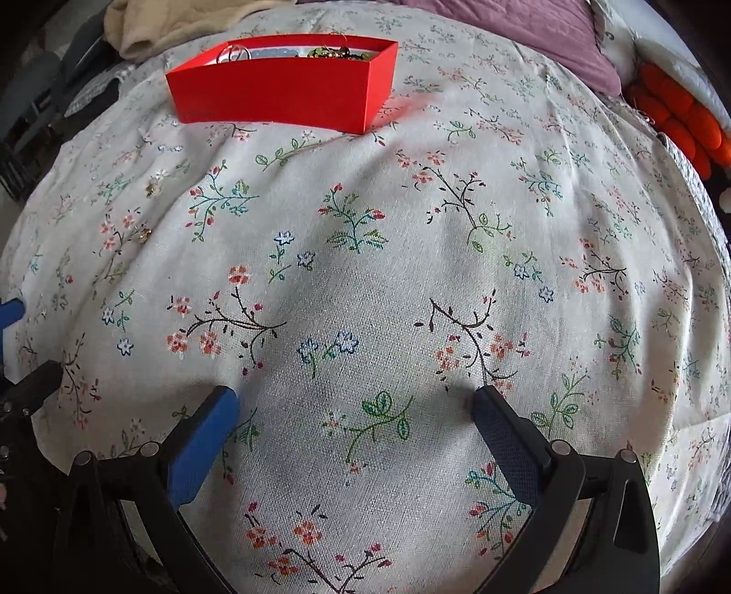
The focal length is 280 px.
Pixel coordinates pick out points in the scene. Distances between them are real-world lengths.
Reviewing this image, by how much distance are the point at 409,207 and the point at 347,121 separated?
0.086 metres

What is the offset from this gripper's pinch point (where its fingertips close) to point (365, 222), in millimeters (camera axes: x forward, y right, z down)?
(5, 2, -79)

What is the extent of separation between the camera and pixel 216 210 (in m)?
0.140

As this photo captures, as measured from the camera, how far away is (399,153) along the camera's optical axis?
15.5cm

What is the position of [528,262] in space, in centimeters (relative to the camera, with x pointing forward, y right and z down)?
(13.0, 9.1, -2.5)

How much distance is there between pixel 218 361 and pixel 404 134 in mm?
176

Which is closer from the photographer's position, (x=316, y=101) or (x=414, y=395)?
(x=414, y=395)

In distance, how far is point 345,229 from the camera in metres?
0.134

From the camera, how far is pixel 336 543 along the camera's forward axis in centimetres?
7.9

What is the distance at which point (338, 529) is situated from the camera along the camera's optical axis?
0.081 meters

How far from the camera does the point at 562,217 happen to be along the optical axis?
14.7cm

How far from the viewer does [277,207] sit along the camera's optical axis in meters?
0.143

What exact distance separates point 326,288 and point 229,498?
0.098 meters

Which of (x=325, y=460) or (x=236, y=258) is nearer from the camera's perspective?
(x=325, y=460)

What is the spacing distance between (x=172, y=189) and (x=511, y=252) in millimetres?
214

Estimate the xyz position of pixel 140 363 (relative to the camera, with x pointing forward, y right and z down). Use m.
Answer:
(0.101, -0.102, 0.025)

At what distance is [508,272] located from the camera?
0.413 feet

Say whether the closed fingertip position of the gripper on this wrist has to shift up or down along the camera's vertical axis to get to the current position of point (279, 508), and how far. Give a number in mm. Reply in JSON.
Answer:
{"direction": "down", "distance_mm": 38}

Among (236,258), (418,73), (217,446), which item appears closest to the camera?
(217,446)

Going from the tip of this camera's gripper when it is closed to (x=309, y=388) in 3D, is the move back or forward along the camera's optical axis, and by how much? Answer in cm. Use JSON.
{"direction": "back", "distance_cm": 2.7}

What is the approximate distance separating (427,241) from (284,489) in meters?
0.125

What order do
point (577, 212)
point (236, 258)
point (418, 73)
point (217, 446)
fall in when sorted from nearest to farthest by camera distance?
point (217, 446) < point (236, 258) < point (577, 212) < point (418, 73)

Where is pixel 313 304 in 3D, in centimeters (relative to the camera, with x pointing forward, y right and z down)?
(11.7, -1.9, -0.2)

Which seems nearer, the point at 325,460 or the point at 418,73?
the point at 325,460

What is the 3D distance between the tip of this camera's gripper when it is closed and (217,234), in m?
0.108

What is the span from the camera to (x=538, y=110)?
0.206m

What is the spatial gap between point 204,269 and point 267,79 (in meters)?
0.140
